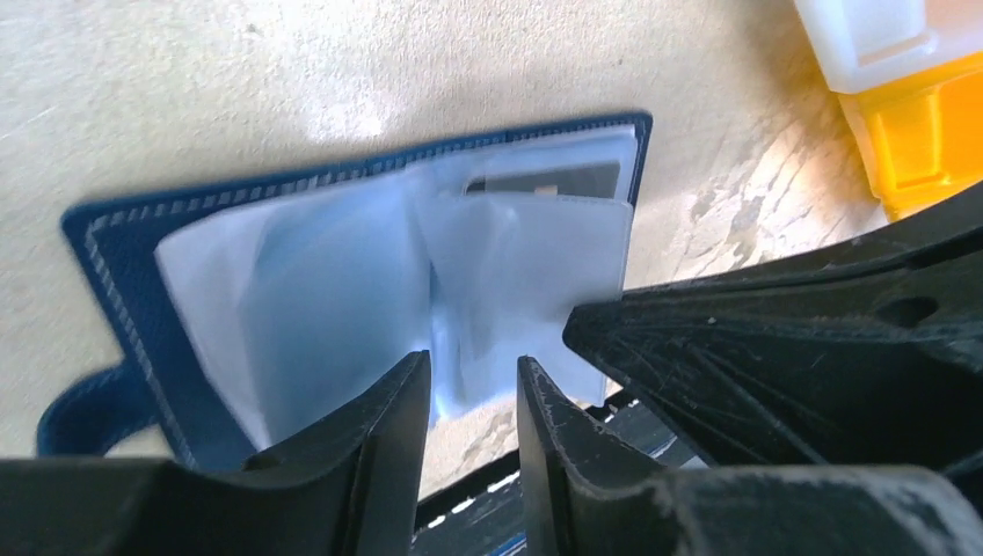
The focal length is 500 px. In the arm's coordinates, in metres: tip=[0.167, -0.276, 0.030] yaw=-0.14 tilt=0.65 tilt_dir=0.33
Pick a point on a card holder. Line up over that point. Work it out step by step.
Card holder: pixel (347, 271)
Spot straight below the gripper: (455, 346)
Gap right in the picture ≈ -0.028 m
Gap up in the picture ≈ 0.033 m
Picture right, in the arm's axes = (cos(yaw), sin(yaw)) = (cos(-0.14), sin(-0.14)) = (0.990, -0.140)
Picture up, in the arm's axes = (-sin(yaw), cos(yaw)) = (0.140, 0.990)
Move = gap right * picture right + gap up * picture up = -0.028 * (0.990, -0.140) + 0.033 * (0.140, 0.990) = (-0.023, 0.037) m
Target = tip + move = (0.167, -0.276) + (-0.023, 0.037) = (0.144, -0.239) m
Distance to move = sqrt((-0.023)^2 + 0.037^2) = 0.044 m
Lined up to begin with (within 0.02 m)? 0.044 >= 0.02, so no
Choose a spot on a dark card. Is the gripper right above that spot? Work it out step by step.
Dark card: pixel (545, 180)
Spot straight below the gripper: (455, 346)
Gap right in the picture ≈ 0.038 m
Gap up in the picture ≈ 0.045 m
Picture right, in the arm's axes = (cos(yaw), sin(yaw)) = (cos(-0.14), sin(-0.14)) = (0.990, -0.140)
Picture up, in the arm's axes = (-sin(yaw), cos(yaw)) = (0.140, 0.990)
Move = gap right * picture right + gap up * picture up = 0.038 * (0.990, -0.140) + 0.045 * (0.140, 0.990) = (0.044, 0.039) m
Target = tip + move = (0.167, -0.276) + (0.044, 0.039) = (0.211, -0.237) m
Distance to move = sqrt(0.044^2 + 0.039^2) = 0.059 m
Lined up (within 0.02 m)? 0.059 >= 0.02, so no
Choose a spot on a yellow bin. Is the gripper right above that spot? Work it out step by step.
Yellow bin: pixel (916, 140)
Spot straight below the gripper: (455, 346)
Gap right in the picture ≈ 0.213 m
Gap up in the picture ≈ 0.040 m
Picture right, in the arm's axes = (cos(yaw), sin(yaw)) = (cos(-0.14), sin(-0.14)) = (0.990, -0.140)
Picture up, in the arm's axes = (-sin(yaw), cos(yaw)) = (0.140, 0.990)
Move = gap right * picture right + gap up * picture up = 0.213 * (0.990, -0.140) + 0.040 * (0.140, 0.990) = (0.216, 0.010) m
Target = tip + move = (0.167, -0.276) + (0.216, 0.010) = (0.383, -0.266) m
Distance to move = sqrt(0.216^2 + 0.010^2) = 0.216 m
Lined up (within 0.02 m)? 0.216 >= 0.02, so no
